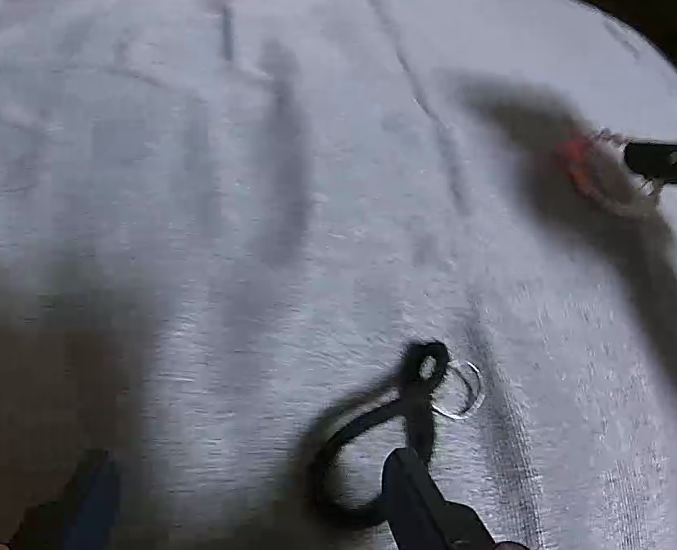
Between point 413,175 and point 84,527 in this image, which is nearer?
point 84,527

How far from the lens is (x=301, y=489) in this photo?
0.136 meters

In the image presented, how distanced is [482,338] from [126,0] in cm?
32.6

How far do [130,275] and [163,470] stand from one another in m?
0.073

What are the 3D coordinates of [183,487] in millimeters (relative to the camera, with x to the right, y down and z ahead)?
(-43, 61, 130)

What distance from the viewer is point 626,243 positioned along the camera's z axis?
23.0 cm

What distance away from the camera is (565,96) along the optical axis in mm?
316

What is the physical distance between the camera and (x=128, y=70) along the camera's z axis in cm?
24.4

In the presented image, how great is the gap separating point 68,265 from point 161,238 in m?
0.037

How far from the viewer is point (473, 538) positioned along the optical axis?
8.1 centimetres

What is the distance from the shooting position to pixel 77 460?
0.419 ft

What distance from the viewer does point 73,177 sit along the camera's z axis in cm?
19.4

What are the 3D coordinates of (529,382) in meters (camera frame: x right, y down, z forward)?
(0.070, 0.036, 0.170)

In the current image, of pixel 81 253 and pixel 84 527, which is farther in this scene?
pixel 81 253

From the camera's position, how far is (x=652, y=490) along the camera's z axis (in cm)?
15.3

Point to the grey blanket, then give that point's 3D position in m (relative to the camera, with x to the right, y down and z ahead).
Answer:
(166, 135), at (-0.076, -0.065, 0.214)

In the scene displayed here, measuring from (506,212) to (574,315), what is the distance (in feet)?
0.181

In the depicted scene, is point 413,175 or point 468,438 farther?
point 413,175
